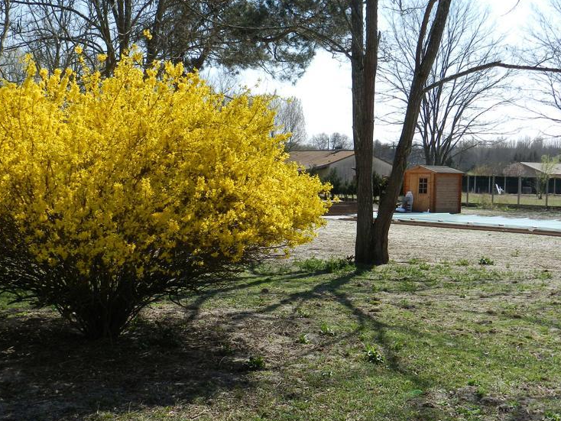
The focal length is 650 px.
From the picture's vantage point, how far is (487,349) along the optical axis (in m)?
5.44

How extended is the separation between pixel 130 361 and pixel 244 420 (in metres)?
1.48

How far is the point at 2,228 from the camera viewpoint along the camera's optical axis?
15.0 ft

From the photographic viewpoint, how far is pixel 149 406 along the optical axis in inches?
157

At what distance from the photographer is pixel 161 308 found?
22.5 feet

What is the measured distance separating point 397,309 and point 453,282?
2.21m

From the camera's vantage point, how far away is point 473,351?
212 inches

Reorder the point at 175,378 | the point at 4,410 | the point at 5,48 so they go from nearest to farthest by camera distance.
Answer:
the point at 4,410 < the point at 175,378 < the point at 5,48

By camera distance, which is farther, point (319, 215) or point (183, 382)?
point (319, 215)

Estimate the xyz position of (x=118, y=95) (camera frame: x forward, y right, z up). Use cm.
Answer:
(480, -120, 85)

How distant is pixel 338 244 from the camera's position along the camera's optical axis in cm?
1436

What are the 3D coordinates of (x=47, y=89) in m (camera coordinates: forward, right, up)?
(5.22, -1.88, 0.97)

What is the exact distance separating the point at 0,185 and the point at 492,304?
5445 mm

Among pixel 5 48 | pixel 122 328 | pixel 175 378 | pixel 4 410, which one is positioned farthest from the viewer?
pixel 5 48

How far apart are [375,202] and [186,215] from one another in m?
29.8

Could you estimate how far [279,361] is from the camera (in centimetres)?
502

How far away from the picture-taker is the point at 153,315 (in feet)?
21.3

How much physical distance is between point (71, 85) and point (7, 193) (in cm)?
130

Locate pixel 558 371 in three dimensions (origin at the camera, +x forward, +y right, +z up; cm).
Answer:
(484, 208, -121)

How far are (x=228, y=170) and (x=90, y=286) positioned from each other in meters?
1.37

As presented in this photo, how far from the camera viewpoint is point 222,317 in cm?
655

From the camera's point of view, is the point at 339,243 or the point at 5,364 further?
the point at 339,243

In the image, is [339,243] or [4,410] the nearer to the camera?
[4,410]
